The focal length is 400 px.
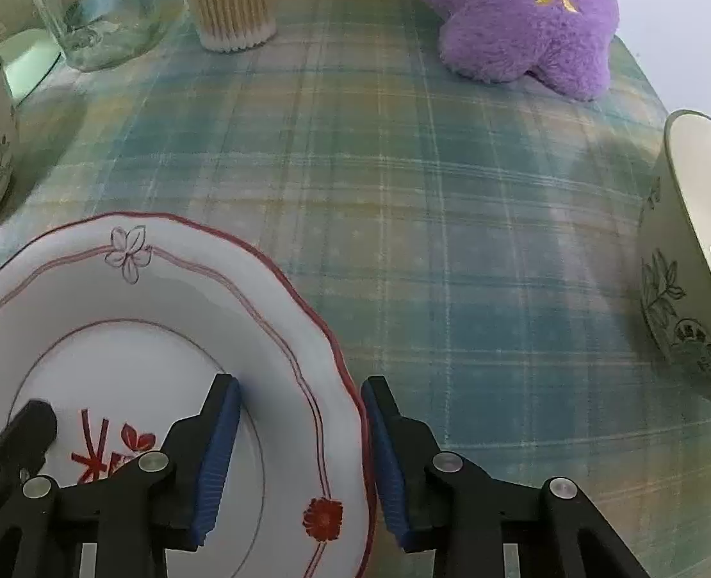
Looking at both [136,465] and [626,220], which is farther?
[626,220]

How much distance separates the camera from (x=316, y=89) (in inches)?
7.49

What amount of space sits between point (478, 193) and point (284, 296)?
0.103 m

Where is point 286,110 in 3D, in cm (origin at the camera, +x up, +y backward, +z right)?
(9.0, -18.3, -3.3)

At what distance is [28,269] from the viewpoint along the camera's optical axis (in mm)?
111

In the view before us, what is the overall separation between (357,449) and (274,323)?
41 mm

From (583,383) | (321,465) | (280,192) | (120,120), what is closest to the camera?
(321,465)

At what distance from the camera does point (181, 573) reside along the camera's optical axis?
0.095 m

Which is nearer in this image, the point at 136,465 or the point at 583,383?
the point at 136,465

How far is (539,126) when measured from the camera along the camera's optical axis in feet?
0.613

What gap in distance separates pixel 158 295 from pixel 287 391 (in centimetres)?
5.7

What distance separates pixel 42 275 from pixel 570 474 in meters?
0.212

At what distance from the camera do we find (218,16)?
18.4cm

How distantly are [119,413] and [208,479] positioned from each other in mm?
65

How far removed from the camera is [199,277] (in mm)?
115

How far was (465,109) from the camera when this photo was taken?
188 mm

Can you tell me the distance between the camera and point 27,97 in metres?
0.202

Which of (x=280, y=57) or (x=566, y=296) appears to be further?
(x=280, y=57)

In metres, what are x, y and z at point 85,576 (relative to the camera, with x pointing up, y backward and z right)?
(-0.108, -0.090, -0.094)

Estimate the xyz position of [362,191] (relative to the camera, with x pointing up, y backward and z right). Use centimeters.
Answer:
(4.1, -16.4, 0.3)

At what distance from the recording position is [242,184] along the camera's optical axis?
0.164 m

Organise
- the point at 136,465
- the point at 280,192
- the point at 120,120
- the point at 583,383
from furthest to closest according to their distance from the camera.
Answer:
1. the point at 120,120
2. the point at 280,192
3. the point at 583,383
4. the point at 136,465

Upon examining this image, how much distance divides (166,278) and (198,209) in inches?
1.99
